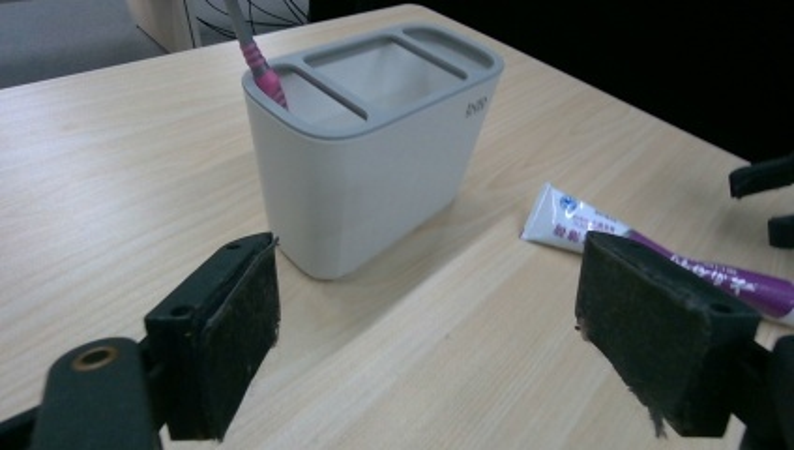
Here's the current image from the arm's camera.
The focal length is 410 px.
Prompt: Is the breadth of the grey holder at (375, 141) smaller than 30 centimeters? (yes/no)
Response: Yes.

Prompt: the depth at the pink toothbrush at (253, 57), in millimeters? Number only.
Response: 186

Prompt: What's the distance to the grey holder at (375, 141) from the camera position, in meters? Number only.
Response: 0.187

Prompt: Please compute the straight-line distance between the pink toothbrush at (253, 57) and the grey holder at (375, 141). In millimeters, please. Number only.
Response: 68

